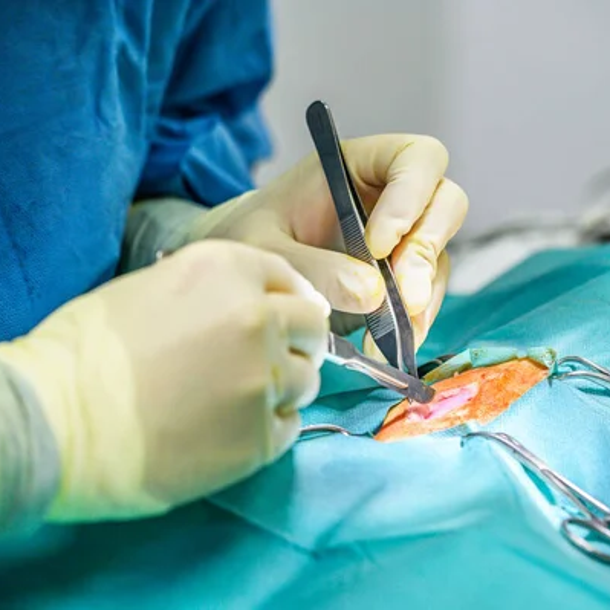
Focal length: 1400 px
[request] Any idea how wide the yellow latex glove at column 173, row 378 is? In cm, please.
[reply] Roughly 9.7 centimeters.
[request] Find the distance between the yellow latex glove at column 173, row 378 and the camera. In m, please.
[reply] Roughly 0.575 meters.
